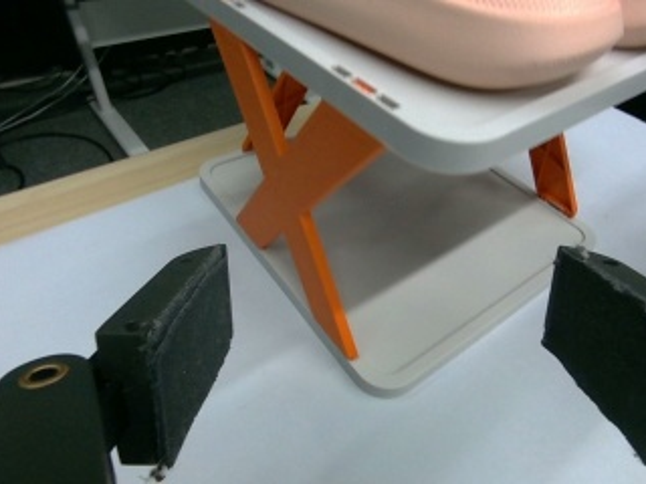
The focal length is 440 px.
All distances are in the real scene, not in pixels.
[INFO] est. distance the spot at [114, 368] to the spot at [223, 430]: 7.7 inches
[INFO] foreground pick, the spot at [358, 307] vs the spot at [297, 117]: the spot at [358, 307]
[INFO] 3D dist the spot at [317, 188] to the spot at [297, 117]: 11.2 inches
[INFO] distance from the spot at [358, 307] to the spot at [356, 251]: 2.0 inches
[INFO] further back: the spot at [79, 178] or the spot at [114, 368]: the spot at [79, 178]
